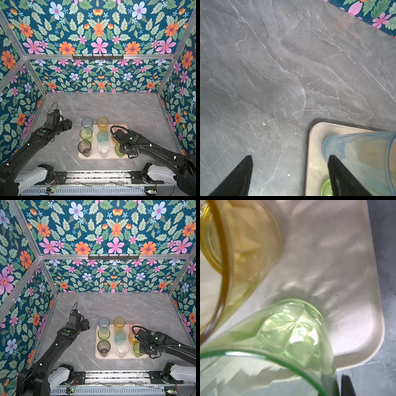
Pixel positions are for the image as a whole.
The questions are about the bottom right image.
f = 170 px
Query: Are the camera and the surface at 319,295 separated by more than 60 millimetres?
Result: Yes
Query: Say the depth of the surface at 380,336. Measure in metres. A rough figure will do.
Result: 0.14 metres
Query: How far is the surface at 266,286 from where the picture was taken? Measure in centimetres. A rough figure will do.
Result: 16 centimetres
